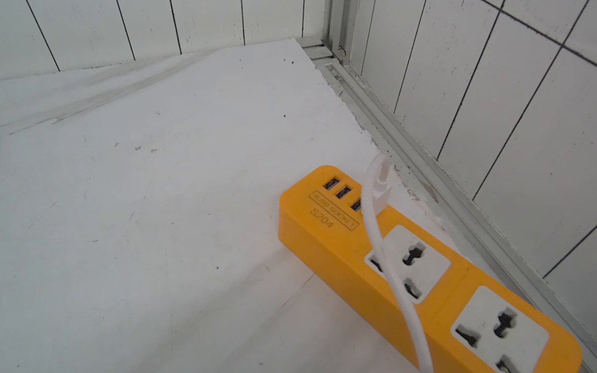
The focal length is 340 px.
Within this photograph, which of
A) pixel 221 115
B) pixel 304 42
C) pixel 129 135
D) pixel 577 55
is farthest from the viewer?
pixel 304 42

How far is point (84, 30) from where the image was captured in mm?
357

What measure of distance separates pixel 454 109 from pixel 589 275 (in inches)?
6.57

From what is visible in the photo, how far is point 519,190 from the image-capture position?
0.28 m

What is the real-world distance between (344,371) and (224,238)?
10.8cm

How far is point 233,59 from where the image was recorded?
1.326 ft

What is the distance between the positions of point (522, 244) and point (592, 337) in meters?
0.07

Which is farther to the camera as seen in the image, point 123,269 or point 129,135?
point 129,135

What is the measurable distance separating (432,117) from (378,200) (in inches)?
7.68

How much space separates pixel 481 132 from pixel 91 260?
0.32 m

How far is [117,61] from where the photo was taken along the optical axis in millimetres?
383

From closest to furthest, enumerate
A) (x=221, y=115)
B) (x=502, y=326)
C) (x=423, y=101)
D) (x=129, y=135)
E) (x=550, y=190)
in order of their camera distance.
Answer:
(x=502, y=326)
(x=550, y=190)
(x=129, y=135)
(x=221, y=115)
(x=423, y=101)

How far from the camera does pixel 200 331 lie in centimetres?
18.4

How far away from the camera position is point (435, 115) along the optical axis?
35.0 cm

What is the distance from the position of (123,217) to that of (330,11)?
33.5 centimetres

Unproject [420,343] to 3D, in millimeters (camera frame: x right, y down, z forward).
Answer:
(58, 70, 159)

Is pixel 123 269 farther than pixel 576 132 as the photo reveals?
No

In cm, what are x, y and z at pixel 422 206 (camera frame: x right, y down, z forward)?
(9.4, 1.5, 26.0)

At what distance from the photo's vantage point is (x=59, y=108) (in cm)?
32.5

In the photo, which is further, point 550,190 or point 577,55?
point 550,190

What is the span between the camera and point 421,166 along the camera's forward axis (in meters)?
0.33

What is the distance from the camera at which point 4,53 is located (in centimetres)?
34.4

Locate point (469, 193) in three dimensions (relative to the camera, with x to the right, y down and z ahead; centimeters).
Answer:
(15.7, 0.6, 31.4)
